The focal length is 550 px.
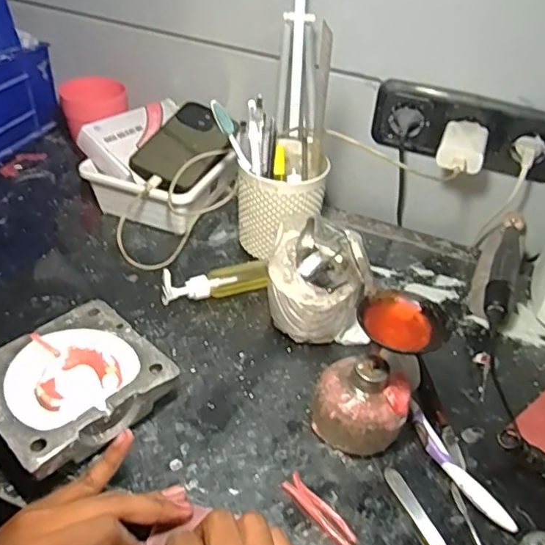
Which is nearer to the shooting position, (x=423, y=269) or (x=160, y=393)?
(x=160, y=393)

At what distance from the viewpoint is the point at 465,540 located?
0.390m

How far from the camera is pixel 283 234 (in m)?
0.517

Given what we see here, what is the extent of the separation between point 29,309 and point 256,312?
219mm

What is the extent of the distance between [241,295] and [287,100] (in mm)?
217

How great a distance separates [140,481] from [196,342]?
0.482 feet

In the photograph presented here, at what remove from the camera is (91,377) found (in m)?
0.436

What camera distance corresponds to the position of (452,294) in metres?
0.607

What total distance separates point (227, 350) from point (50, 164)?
0.403 metres

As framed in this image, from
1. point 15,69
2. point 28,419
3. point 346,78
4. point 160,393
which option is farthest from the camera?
point 15,69

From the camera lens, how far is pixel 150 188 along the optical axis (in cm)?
61.2

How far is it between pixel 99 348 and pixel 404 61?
1.471 feet

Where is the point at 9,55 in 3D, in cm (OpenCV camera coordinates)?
(-33.0, -27.2, 71.7)

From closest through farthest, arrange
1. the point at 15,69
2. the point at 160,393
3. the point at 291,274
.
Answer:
the point at 160,393 → the point at 291,274 → the point at 15,69

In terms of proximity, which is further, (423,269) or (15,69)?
(15,69)

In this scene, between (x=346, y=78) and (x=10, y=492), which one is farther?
(x=346, y=78)

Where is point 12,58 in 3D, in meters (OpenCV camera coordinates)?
(-0.327, -0.270, 0.720)

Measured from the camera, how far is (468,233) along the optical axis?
679 mm

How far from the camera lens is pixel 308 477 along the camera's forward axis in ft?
1.384

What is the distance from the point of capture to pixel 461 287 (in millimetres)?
615

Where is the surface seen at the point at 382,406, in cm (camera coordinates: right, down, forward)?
(8.5, 10.4, 41.8)

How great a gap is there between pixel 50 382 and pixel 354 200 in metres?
0.445

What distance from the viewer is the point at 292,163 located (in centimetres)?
61.6
